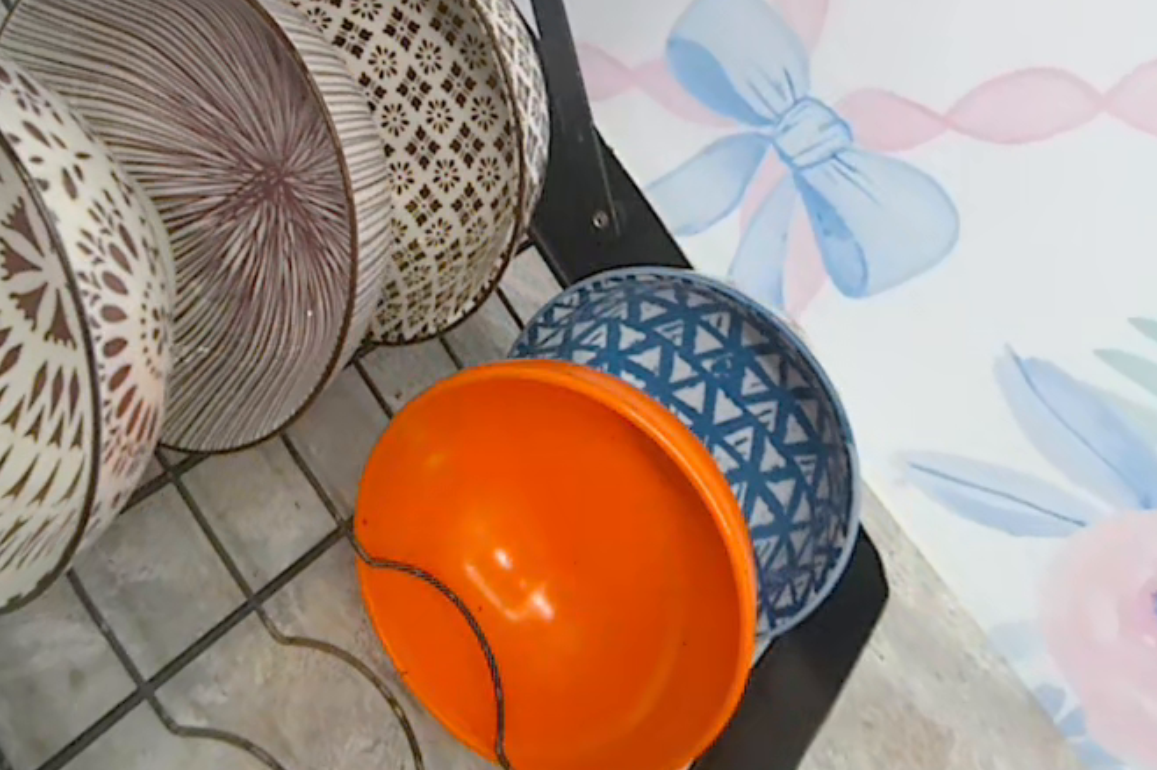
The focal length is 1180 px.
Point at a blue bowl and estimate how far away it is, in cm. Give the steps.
Pixel: (661, 327)
Edge pixels: (595, 275), (849, 561)
Size in pixels = √((849 - 595)² + (561 - 275)²) = 383 px
Real size ≈ 10.7 cm
Depth = focal length · real size / size in pixels = 1180 · 10.7 / 383 = 33.0 cm
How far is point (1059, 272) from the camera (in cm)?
47.0
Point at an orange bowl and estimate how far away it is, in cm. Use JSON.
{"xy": [545, 516], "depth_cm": 32.6}
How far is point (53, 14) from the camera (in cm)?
28.4
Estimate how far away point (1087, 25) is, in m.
0.426
